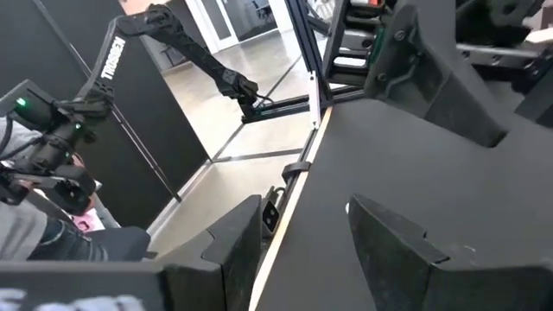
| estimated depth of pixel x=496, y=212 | 33.8 centimeters. |
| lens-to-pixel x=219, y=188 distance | 230.0 centimeters. |
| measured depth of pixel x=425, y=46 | 14.1 centimeters. |
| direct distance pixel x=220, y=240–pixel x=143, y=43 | 256.0 centimeters. |
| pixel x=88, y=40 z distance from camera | 188.5 centimeters. |
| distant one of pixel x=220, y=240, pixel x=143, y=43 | Pixel x=143, y=43. |
